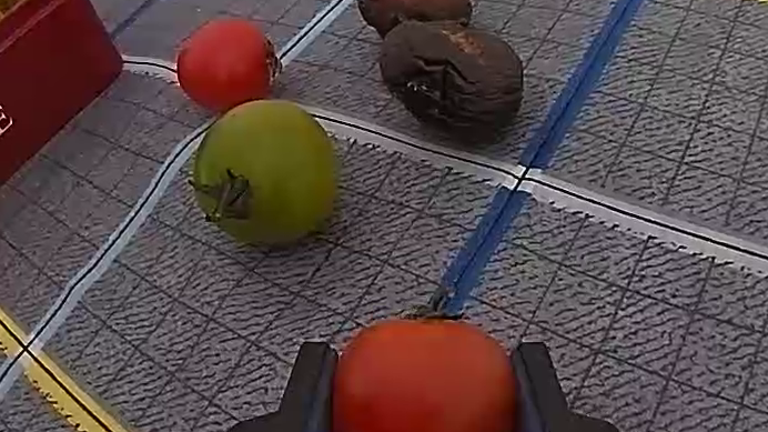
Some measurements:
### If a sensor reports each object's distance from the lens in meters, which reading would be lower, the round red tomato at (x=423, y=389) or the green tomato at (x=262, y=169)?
the round red tomato

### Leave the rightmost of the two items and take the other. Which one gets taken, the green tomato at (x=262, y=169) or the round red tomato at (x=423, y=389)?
the green tomato

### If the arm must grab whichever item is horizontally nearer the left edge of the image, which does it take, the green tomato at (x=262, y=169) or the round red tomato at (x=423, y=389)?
the green tomato

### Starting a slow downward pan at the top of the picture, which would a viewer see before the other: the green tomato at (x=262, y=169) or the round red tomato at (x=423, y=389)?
the green tomato

